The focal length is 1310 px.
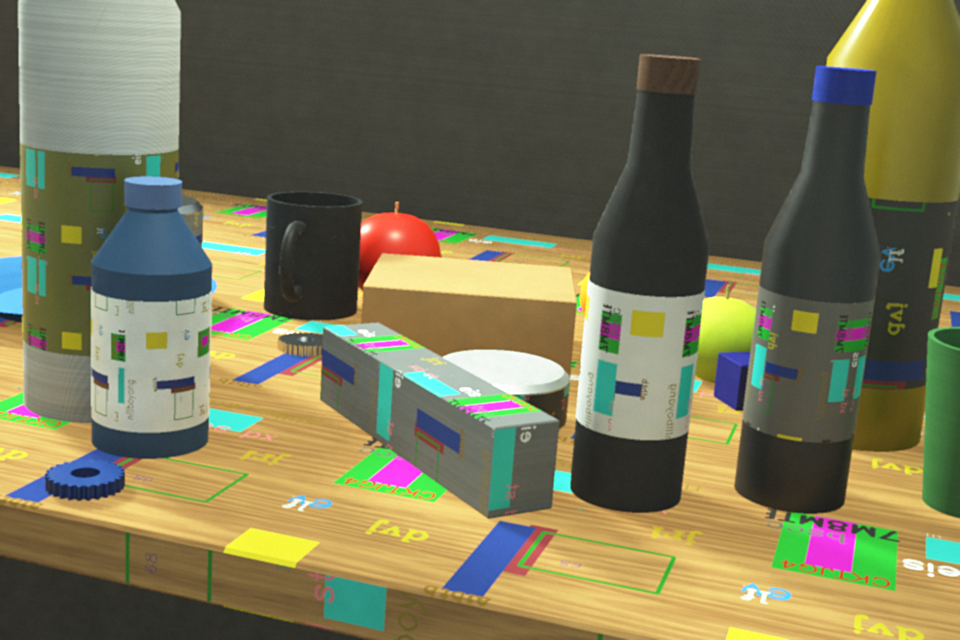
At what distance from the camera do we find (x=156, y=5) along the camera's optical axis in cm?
71.9

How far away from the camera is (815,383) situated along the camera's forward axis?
677mm

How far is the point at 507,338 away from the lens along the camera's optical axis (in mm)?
900

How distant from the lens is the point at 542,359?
32.46 inches

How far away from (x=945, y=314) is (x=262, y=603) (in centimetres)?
81.7

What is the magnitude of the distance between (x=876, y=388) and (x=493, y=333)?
10.07 inches

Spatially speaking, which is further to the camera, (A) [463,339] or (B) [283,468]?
(A) [463,339]

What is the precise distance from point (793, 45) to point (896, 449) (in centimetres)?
65.0

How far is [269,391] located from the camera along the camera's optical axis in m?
0.836

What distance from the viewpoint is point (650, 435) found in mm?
669

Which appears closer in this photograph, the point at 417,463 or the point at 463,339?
the point at 417,463

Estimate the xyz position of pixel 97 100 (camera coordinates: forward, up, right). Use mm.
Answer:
(710, 119, -207)

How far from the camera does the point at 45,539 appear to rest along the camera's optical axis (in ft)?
2.073

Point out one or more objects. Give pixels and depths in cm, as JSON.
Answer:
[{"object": "mug", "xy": [312, 255], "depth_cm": 100.7}]

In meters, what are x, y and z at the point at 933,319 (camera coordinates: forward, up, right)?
(0.798, 0.000, 0.276)

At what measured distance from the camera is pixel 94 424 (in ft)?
2.342

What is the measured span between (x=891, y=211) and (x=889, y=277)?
0.039m

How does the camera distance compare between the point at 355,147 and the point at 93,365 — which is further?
the point at 355,147
